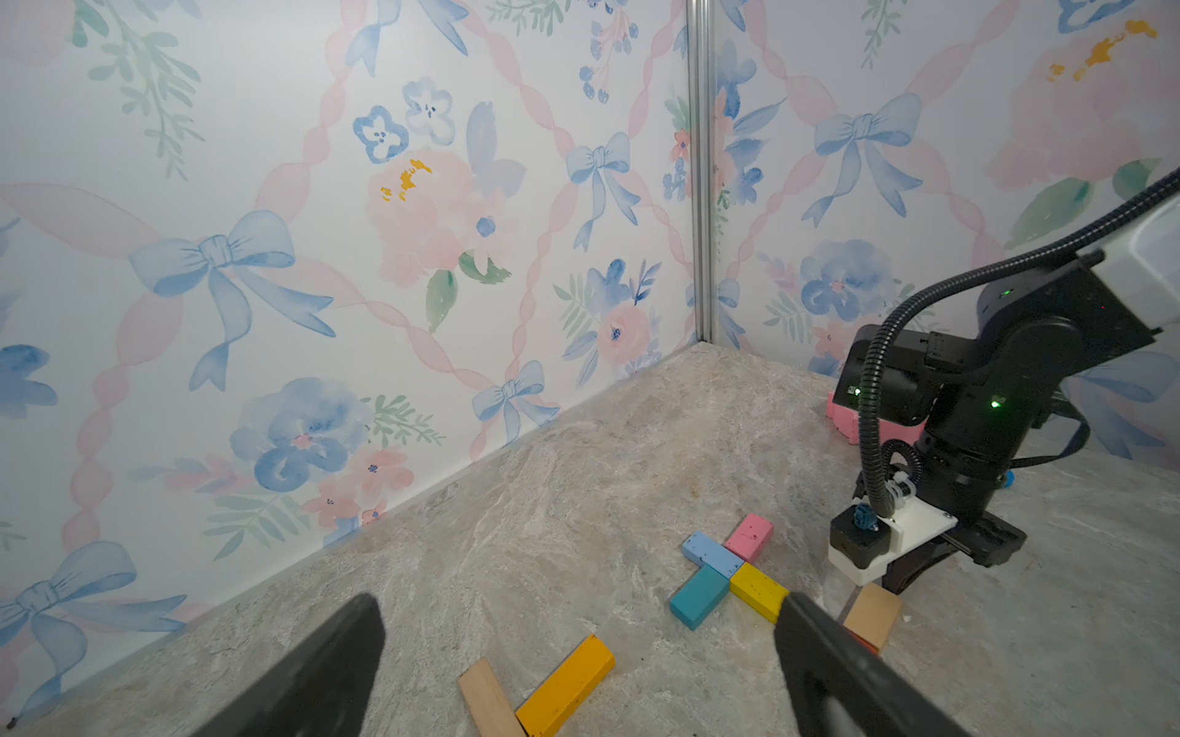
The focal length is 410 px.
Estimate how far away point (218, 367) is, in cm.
47.9
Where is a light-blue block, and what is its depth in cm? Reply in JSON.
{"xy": [702, 548], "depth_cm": 45.3}
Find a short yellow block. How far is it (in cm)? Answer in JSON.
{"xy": [563, 692], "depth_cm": 35.2}
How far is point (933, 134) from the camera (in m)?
0.558
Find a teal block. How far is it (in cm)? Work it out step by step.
Position in the image: (707, 587)
Edges: (679, 618), (720, 573)
Span in the image = sqrt((720 - 679)^2 + (618 - 573)^2) = 61 px
Actual span ≈ 6.1 cm
Depth = focal length * actual span / span in the image = 410 * 6.1 / 61 = 41.0 cm
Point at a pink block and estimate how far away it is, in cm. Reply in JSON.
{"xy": [747, 541], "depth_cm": 45.1}
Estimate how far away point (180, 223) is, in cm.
43.4
